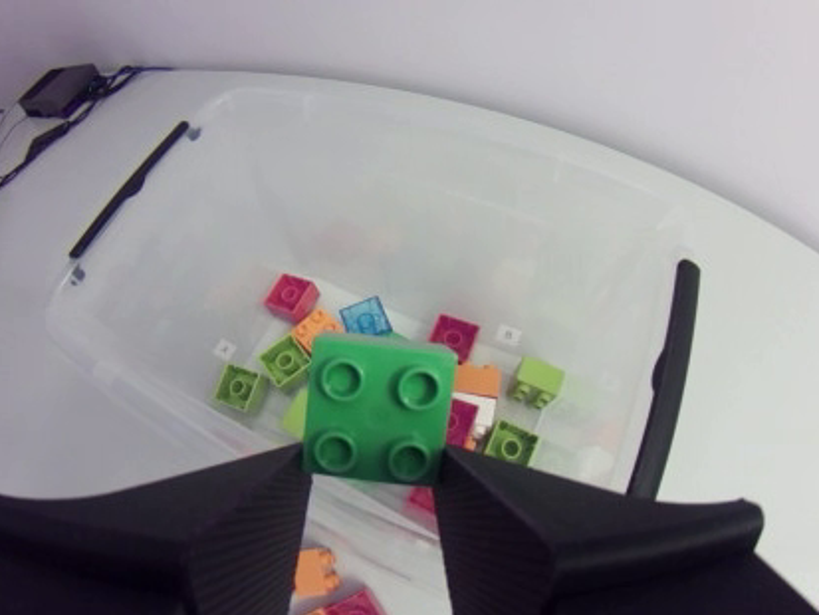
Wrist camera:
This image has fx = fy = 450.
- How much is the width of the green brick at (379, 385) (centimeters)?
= 2.9
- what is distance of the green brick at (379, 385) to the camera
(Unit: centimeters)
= 9.1
